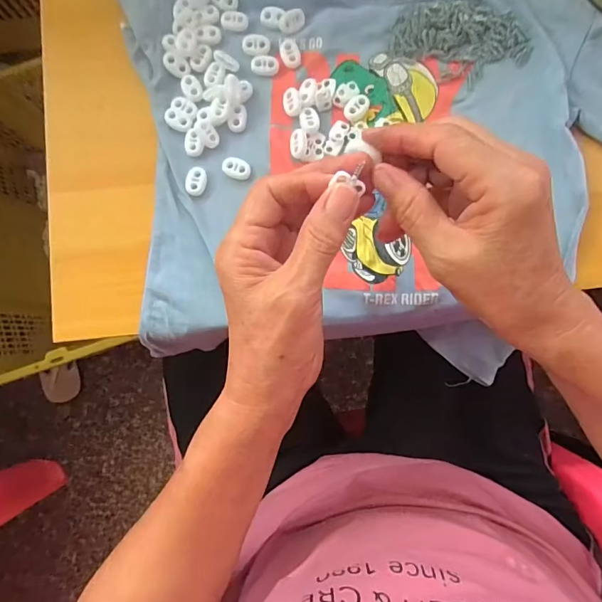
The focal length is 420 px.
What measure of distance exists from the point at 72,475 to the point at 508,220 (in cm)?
93.9

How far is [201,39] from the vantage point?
1.117 ft

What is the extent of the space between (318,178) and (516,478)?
37.6 centimetres

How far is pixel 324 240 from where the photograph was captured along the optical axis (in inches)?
8.37

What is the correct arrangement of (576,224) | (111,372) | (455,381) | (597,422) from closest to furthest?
(597,422)
(576,224)
(455,381)
(111,372)

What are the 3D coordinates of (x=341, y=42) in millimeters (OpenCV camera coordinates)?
(33, -210, 342)

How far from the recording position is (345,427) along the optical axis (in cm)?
52.0

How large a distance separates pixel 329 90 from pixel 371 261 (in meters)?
0.14

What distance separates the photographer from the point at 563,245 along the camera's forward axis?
321mm

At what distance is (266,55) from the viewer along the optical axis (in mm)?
340

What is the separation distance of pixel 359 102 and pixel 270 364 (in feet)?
0.76

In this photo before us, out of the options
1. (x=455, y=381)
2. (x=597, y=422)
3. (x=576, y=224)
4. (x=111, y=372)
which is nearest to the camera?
(x=597, y=422)

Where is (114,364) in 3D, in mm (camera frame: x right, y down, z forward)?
(-378, 129, 857)

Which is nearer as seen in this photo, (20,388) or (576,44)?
(576,44)

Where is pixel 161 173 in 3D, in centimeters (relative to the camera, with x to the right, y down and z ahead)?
(-11.1, -10.1, 33.4)

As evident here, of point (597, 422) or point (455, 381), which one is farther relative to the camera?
point (455, 381)

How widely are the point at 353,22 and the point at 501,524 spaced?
1.338 feet

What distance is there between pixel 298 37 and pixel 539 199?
0.816 ft

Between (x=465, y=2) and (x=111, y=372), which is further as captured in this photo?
(x=111, y=372)

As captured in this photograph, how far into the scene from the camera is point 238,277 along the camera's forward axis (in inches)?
8.66

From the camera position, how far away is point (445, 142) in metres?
0.21

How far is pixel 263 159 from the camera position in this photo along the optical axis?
336 mm

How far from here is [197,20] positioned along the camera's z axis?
34.2cm
